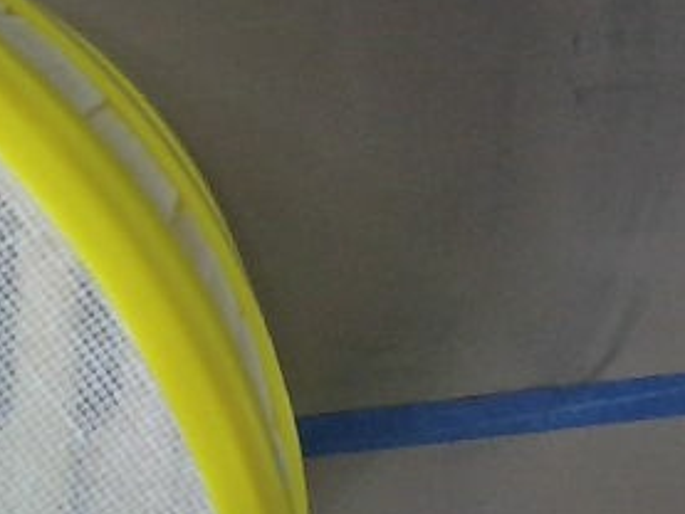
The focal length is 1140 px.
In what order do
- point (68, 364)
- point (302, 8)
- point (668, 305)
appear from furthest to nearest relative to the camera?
point (668, 305)
point (302, 8)
point (68, 364)

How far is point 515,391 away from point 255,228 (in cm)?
6.8

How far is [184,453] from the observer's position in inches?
6.08

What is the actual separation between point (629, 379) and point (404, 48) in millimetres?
88

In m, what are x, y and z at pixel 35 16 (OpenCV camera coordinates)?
(-0.041, -0.033, 0.150)

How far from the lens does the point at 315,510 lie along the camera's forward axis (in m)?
0.26

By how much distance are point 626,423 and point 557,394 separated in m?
0.02

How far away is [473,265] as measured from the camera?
0.25 metres

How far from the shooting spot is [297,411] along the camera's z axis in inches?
10.12

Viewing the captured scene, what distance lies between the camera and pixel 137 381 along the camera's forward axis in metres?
0.15

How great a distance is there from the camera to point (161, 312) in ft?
0.40

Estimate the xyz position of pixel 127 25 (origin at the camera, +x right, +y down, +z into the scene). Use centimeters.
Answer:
(-4.5, -4.8, 23.3)

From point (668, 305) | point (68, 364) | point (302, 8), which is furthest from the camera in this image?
point (668, 305)

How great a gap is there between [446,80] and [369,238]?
3.7 centimetres

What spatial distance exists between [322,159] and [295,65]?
21 millimetres

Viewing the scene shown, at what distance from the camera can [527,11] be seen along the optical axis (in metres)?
0.24

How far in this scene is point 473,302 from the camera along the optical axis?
0.25m

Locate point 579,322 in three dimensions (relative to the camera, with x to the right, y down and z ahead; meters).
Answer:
(0.051, 0.014, 0.256)

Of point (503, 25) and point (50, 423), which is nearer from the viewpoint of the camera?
point (50, 423)

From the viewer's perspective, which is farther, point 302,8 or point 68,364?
point 302,8

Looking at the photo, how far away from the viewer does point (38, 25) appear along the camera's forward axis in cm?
14.7

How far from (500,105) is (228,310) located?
0.12 m
